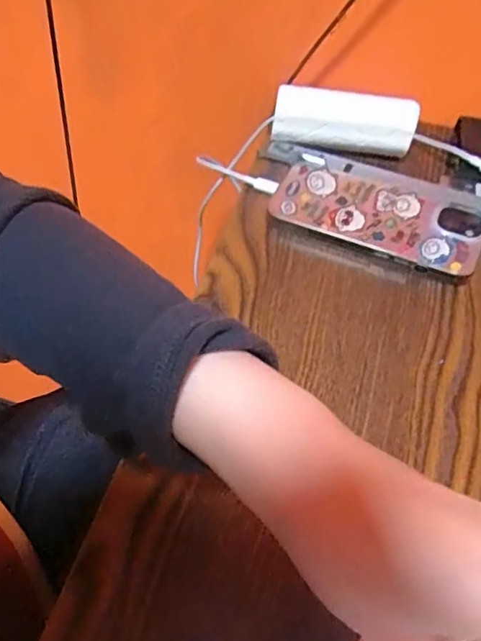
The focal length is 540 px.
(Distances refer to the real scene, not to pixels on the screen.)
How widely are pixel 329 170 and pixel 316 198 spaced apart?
3.5 cm

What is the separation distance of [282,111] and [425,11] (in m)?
0.118

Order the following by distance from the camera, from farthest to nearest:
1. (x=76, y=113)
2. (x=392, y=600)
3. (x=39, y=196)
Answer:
1. (x=76, y=113)
2. (x=39, y=196)
3. (x=392, y=600)

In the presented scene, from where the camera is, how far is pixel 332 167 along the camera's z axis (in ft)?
1.478

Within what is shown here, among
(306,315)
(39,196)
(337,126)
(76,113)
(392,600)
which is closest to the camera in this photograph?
(392,600)

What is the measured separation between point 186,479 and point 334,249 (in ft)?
0.662

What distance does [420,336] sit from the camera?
1.179 ft

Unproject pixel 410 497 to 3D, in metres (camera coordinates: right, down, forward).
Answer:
(0.050, 0.054, 0.161)

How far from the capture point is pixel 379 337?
1.164 ft

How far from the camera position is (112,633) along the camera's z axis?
0.690 feet

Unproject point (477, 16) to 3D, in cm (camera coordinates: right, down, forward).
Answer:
(15.7, -19.4, 47.0)

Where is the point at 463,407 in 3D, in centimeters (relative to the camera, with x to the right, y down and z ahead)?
(12.6, 5.4, 32.7)

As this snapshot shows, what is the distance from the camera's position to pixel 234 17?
0.525 m

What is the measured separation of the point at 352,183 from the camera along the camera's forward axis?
43.8 centimetres

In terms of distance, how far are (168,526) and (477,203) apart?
32.2 cm

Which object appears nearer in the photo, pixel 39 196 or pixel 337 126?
pixel 39 196

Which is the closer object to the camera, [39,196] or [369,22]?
[39,196]

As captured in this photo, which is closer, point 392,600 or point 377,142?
point 392,600

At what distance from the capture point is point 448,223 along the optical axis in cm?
41.9

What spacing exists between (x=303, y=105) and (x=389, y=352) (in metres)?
0.200

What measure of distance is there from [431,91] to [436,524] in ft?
1.397

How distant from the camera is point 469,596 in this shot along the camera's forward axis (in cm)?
14.0

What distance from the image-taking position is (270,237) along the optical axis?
0.401 meters
